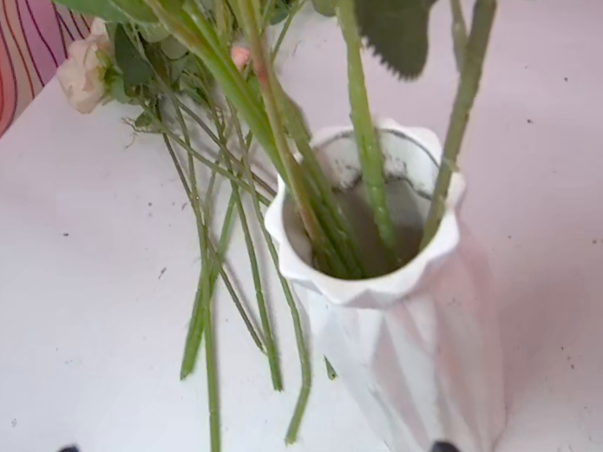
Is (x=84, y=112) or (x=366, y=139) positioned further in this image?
(x=84, y=112)

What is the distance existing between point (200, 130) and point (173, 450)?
28.5cm

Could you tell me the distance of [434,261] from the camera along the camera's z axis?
0.19 m

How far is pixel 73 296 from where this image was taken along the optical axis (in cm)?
53.1

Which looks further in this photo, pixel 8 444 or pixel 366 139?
pixel 8 444

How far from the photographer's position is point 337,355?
0.24 m

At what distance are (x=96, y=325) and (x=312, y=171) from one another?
1.159ft

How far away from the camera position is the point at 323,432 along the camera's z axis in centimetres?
41.9

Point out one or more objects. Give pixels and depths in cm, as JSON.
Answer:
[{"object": "white ribbed vase", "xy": [409, 337], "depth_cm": 22.1}]

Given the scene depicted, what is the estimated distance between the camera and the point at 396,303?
8.27 inches

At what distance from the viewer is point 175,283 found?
507mm

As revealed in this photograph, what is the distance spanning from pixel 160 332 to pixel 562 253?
0.31 meters

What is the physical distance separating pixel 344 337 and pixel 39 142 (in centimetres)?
55.1

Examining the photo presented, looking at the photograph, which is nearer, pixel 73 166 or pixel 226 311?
pixel 226 311

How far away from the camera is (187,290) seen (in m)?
0.50

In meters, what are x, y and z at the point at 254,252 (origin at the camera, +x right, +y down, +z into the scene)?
(-0.043, 0.018, 0.500)

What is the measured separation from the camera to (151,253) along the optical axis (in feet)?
1.74

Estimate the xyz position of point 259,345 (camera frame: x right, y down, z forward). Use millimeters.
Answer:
(-35, 82, 455)
